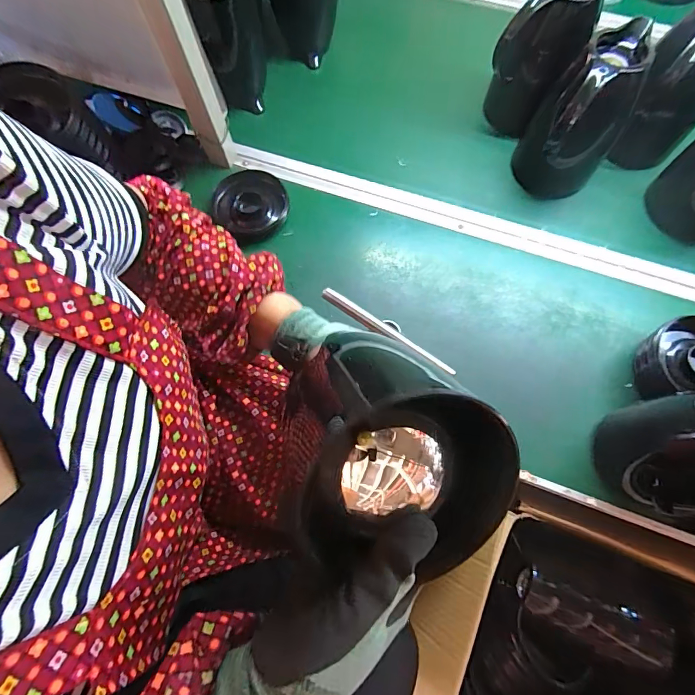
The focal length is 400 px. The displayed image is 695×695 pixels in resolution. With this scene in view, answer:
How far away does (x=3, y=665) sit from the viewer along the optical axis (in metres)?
0.190

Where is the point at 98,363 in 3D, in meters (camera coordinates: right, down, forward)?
(-0.157, 0.010, 0.254)

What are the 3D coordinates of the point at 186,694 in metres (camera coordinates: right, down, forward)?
(-0.086, 0.186, 0.215)

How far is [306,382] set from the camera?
34.6 cm

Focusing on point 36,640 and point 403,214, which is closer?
point 36,640

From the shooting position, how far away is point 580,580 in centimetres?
54.2

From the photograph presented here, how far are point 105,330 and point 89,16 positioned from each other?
1.924ft

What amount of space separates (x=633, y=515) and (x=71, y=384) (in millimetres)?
612

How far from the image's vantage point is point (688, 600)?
1.796 feet

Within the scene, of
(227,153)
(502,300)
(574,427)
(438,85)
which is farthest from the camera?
(438,85)

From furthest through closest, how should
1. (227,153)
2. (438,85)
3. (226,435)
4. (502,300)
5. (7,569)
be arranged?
(438,85) > (227,153) > (502,300) > (226,435) > (7,569)

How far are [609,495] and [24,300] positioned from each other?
0.617m

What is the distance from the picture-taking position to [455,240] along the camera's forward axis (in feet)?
2.095

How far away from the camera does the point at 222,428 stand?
43.3 cm

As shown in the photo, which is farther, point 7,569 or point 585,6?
point 585,6

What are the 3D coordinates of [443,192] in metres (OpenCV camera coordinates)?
(0.157, -0.253, 0.657)

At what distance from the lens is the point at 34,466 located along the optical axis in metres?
0.227

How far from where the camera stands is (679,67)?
54.0cm

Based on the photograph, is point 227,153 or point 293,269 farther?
point 227,153

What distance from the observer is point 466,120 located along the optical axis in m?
0.720

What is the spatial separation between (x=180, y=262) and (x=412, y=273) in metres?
0.345

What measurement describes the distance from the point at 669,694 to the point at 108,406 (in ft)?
2.519

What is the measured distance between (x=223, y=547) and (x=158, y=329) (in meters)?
0.269
